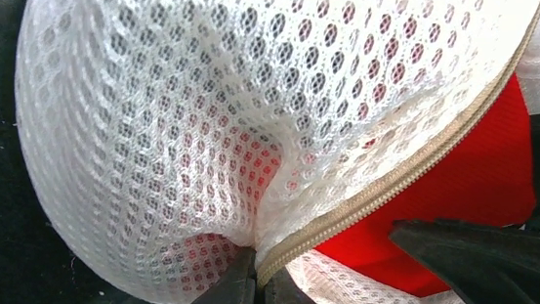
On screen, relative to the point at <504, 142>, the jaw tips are lower.
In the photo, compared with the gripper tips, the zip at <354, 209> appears higher.
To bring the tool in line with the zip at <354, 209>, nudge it right.
